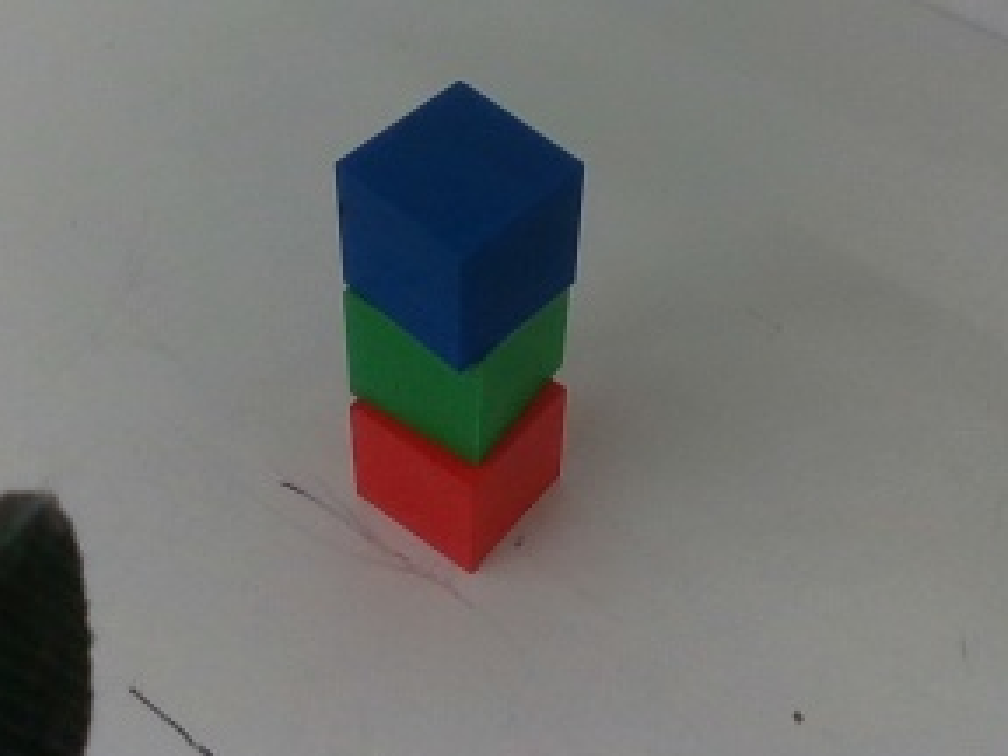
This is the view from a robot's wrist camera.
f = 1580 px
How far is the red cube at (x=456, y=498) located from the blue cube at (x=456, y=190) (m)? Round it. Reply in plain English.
Straight-line distance, the red cube at (x=456, y=498) to the blue cube at (x=456, y=190): 0.12 meters.
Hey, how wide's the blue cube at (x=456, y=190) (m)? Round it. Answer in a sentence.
The breadth of the blue cube at (x=456, y=190) is about 0.07 meters.
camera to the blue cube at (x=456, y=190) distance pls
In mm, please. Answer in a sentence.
The depth of the blue cube at (x=456, y=190) is 424 millimeters.
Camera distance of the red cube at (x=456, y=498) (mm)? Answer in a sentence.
In this image, the depth of the red cube at (x=456, y=498) is roughly 490 millimeters.
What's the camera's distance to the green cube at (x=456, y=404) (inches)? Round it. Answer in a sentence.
The estimated depth of the green cube at (x=456, y=404) from the camera is 18 inches.
